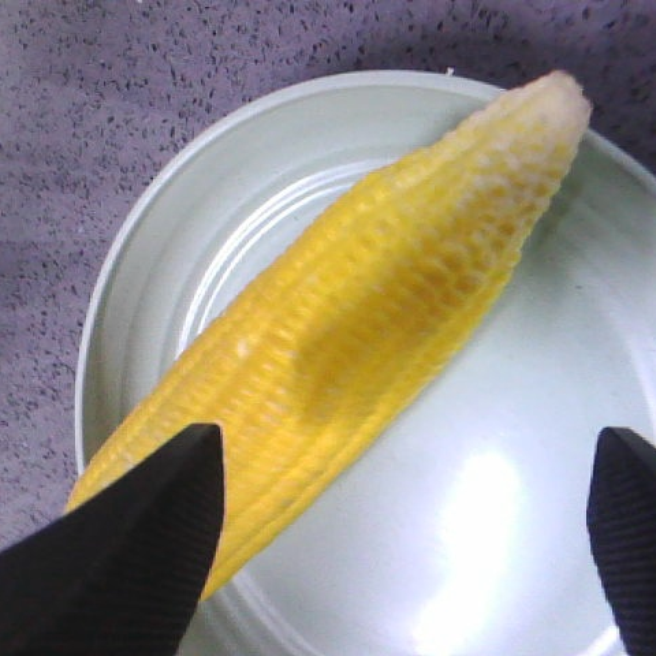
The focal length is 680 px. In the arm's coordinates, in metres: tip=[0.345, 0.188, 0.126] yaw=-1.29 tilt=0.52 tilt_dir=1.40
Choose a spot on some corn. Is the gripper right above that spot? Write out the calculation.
Corn: pixel (332, 340)
Spot straight below the gripper: (497, 403)
Offset right in the image ≈ -0.021 m
Offset up in the image ≈ 0.021 m
Image right, in the arm's axes = (cos(yaw), sin(yaw)) = (cos(-1.29), sin(-1.29)) = (0.277, -0.961)
Image up, in the arm's axes = (-sin(yaw), cos(yaw)) = (0.961, 0.277)
Move = offset right · image right + offset up · image up = -0.021 · (0.277, -0.961) + 0.021 · (0.961, 0.277) = (0.014, 0.026) m
New position = tip + move = (0.345, 0.188) + (0.014, 0.026) = (0.359, 0.214) m
Length of the move = √(0.014² + 0.026²) = 0.030 m
Lined up (within 0.02 m)? 0.030 ≥ 0.02, so no
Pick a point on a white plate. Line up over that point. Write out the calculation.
White plate: pixel (444, 547)
Spot straight below the gripper: (497, 403)
Offset right in the image ≈ -0.012 m
Offset up in the image ≈ -0.039 m
Image right, in the arm's axes = (cos(yaw), sin(yaw)) = (cos(-1.29), sin(-1.29)) = (0.277, -0.961)
Image up, in the arm's axes = (-sin(yaw), cos(yaw)) = (0.961, 0.277)
Move = offset right · image right + offset up · image up = -0.012 · (0.277, -0.961) + (-0.039) · (0.961, 0.277) = (-0.041, 0.001) m
New position = tip + move = (0.345, 0.188) + (-0.041, 0.001) = (0.304, 0.189) m
Length of the move = √((-0.041)² + 0.001²) = 0.041 m
Lined up before the move (within 0.02 m)? 0.041 ≥ 0.02, so no
